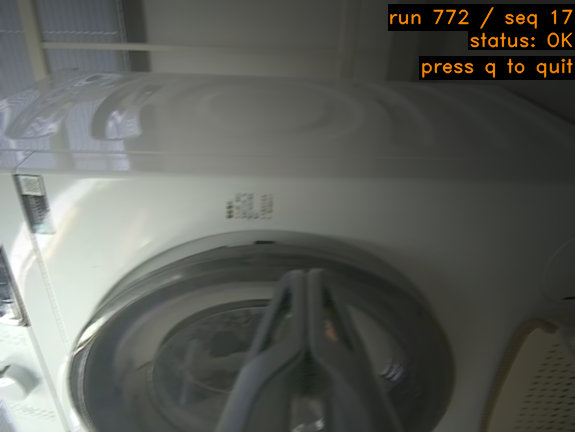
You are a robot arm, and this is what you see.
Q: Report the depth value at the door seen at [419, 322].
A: That's 43.6 cm.
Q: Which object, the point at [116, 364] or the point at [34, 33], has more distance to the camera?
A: The point at [34, 33], by depth.
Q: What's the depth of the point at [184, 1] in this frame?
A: Its depth is about 101.3 cm.
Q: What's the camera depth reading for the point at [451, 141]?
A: Estimated at 48.1 cm.
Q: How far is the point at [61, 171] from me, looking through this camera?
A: Looks like 40.4 cm.
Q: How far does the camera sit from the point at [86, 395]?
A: About 47.8 cm.
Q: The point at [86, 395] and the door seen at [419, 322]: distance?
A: It's about 36.4 cm.
